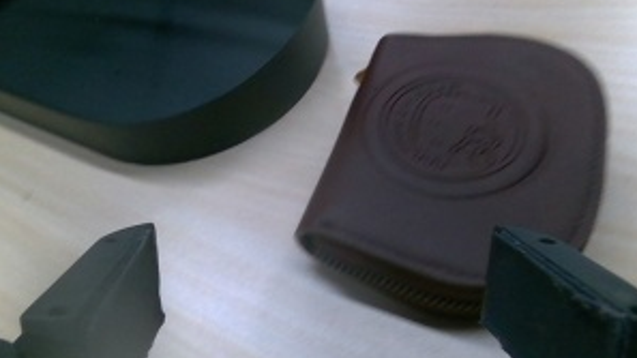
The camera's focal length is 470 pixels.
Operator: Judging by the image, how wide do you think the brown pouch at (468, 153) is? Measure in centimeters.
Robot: 8.6 cm
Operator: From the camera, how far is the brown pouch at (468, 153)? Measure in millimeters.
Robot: 154 mm
